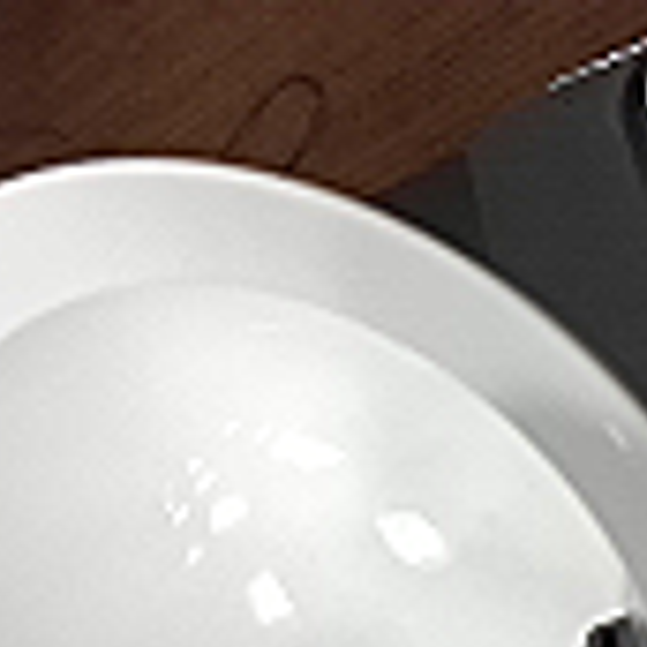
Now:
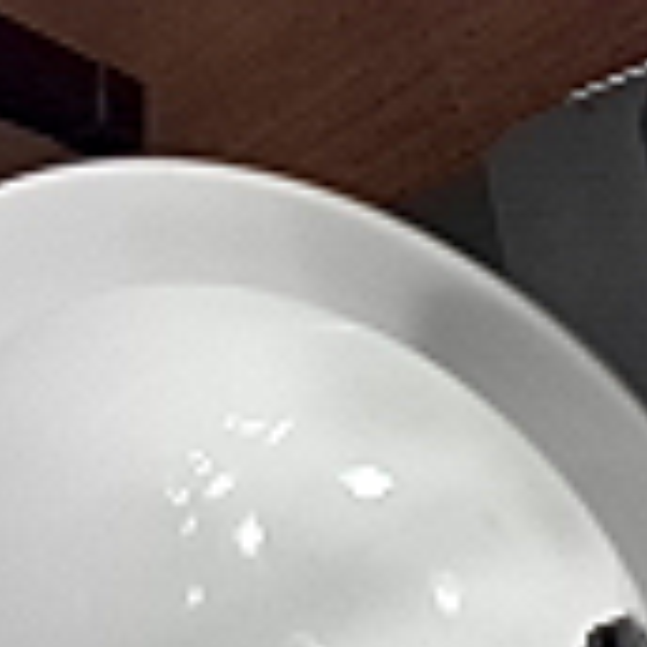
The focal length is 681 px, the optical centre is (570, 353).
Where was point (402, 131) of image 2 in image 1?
[384, 103]
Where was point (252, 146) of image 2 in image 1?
[234, 125]
